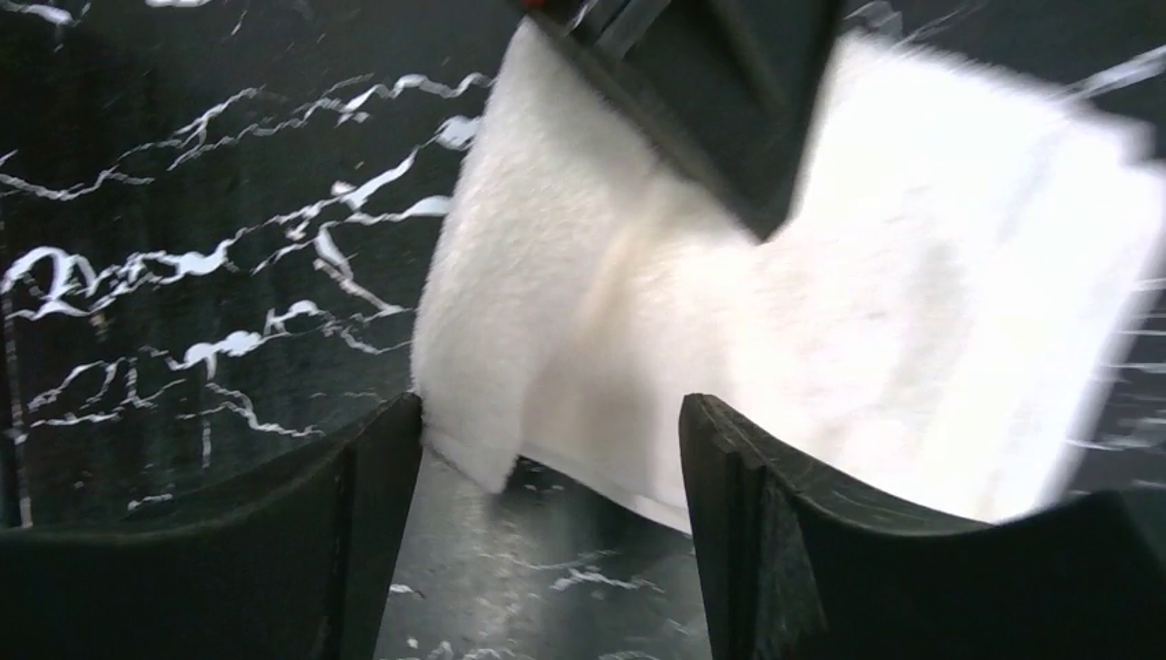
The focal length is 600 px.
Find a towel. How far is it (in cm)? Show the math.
Location: (905, 336)
Opposite edges: (449, 215), (1115, 353)
Size in the image = √((1115 - 449)² + (353 - 215)²) = 680 px
Physical size ≈ 20.1 cm
Distance from the camera = focal length · physical size / size in the image = 600 · 20.1 / 680 = 17.7 cm
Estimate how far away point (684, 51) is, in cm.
11.5
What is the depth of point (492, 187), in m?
0.163
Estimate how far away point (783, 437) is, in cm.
18.2
